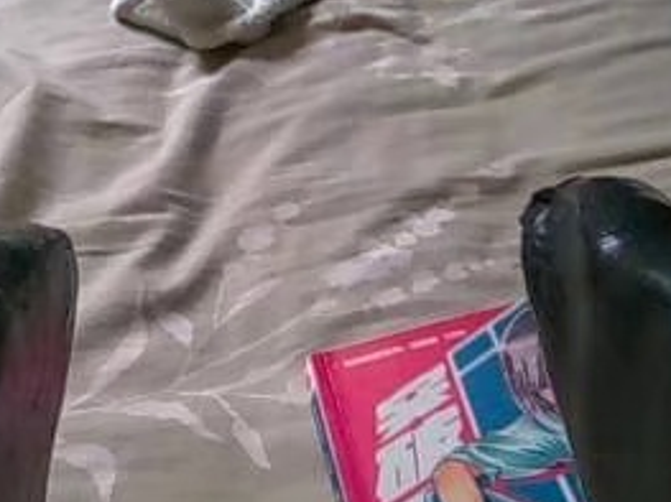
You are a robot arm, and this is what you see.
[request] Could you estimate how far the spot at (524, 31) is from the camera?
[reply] About 537 millimetres
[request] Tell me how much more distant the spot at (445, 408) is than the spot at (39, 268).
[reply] About 287 millimetres
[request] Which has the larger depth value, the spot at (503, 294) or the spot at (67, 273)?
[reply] The spot at (503, 294)
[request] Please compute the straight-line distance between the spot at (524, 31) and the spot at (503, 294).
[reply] About 182 millimetres
